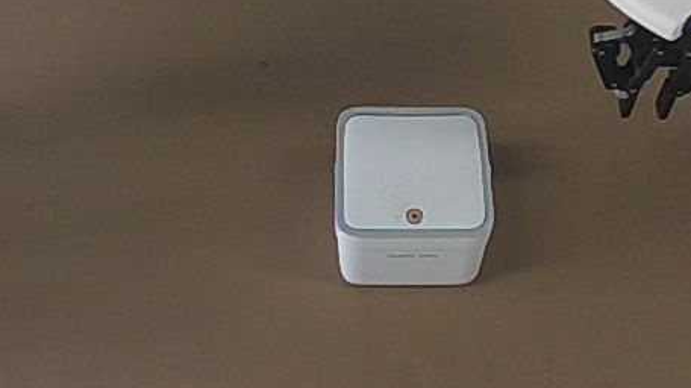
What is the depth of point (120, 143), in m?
1.055
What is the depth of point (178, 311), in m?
0.939
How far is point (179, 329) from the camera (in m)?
0.924
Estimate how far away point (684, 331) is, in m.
0.934
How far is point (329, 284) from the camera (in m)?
0.956
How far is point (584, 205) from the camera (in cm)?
101.9
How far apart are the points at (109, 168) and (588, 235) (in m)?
0.531
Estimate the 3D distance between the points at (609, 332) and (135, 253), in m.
0.494
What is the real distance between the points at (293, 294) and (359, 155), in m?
0.166
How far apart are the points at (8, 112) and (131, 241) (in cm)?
23.5
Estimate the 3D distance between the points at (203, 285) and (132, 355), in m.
0.097
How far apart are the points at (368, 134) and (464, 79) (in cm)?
23.6
